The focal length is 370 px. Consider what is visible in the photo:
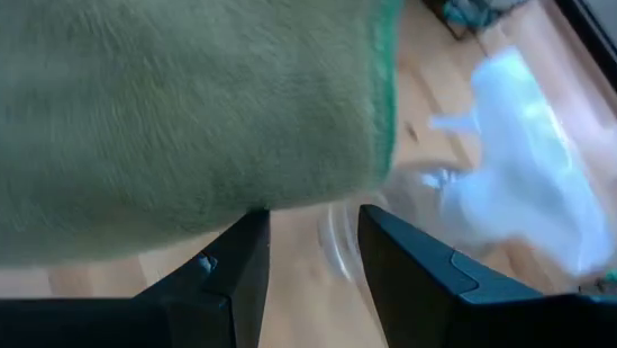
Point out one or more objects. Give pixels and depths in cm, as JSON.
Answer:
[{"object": "towel", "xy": [156, 96], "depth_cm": 10.1}]

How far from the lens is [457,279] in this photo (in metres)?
0.067

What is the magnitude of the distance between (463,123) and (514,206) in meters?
0.302

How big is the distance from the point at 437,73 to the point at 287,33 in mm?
372

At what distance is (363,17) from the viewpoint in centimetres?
10.3

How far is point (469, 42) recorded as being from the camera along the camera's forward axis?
1.473ft

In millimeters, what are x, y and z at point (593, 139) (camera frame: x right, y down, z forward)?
(337, -41, 444)

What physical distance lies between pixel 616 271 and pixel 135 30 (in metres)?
0.507

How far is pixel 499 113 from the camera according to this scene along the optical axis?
13.6cm

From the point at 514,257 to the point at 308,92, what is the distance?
14.71 inches

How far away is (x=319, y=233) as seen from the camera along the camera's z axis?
0.362 metres

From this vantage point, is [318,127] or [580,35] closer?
[318,127]

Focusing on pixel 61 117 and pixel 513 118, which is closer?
pixel 61 117

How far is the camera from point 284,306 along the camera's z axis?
1.121 ft

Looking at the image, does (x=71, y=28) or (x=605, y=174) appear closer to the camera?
(x=71, y=28)

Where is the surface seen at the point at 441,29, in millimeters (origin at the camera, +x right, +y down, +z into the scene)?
(161, -176, 447)

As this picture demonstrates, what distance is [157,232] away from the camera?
113 mm

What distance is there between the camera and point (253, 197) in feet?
0.365
